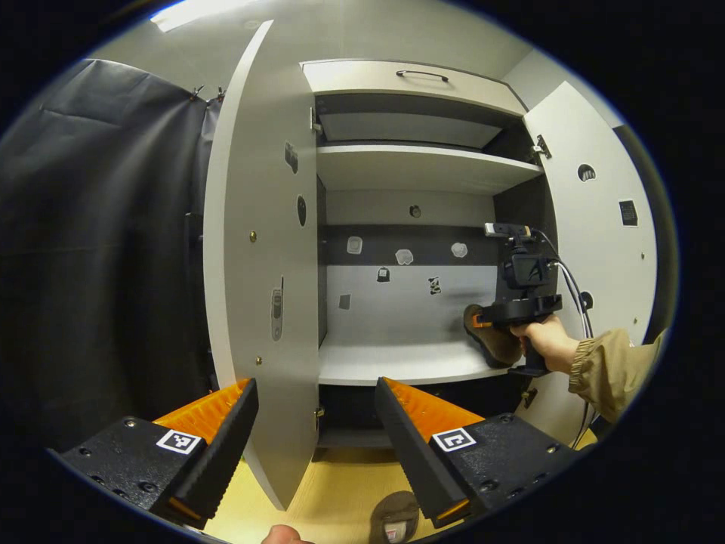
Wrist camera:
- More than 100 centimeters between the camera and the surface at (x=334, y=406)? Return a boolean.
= False
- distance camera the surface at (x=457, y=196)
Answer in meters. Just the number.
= 0.613
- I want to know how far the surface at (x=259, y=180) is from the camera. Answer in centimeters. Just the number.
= 15.1
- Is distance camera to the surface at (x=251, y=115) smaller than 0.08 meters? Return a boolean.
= False
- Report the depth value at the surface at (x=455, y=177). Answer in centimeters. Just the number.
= 48.2
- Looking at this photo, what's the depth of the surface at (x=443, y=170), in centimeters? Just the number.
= 44.5
